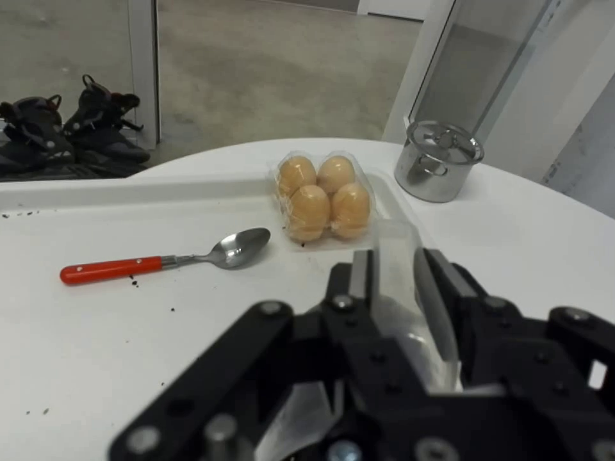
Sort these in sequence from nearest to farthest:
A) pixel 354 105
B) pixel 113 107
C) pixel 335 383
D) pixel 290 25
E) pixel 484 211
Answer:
pixel 335 383
pixel 484 211
pixel 113 107
pixel 354 105
pixel 290 25

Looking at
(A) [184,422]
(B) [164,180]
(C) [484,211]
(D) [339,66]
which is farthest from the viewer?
(D) [339,66]

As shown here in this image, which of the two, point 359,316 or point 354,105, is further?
point 354,105

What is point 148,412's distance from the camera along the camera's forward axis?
0.294 feet

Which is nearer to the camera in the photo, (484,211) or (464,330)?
(464,330)

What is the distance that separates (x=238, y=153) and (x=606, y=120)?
93.0 cm

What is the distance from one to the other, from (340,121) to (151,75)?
96.8 centimetres

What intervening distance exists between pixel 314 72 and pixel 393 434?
2751 millimetres

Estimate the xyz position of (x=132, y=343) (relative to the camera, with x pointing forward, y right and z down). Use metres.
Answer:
(0.390, -0.145, 0.094)

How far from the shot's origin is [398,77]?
2854mm

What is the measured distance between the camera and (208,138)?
6.632 ft

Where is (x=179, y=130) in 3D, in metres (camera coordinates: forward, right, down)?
(2.019, -0.552, -0.428)

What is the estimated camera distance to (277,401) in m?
0.121

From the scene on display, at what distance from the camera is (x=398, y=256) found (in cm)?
16.6

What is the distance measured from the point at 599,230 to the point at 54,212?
66.2 centimetres

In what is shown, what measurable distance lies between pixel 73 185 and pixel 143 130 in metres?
1.418

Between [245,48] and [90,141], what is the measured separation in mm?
1469

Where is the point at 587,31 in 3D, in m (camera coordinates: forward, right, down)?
(0.836, 0.495, -0.352)

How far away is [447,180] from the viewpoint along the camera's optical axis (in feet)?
1.901

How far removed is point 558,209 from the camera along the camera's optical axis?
25.49 inches

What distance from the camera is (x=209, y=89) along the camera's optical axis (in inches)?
91.36

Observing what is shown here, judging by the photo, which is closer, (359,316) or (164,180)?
(359,316)

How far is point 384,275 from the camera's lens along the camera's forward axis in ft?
0.508
